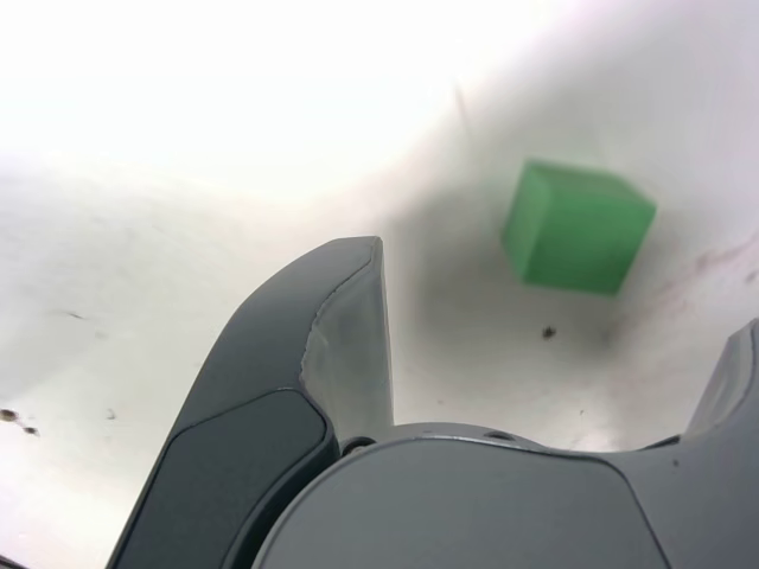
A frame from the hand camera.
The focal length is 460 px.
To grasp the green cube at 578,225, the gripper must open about 54 mm.
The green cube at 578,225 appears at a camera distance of 173 mm.
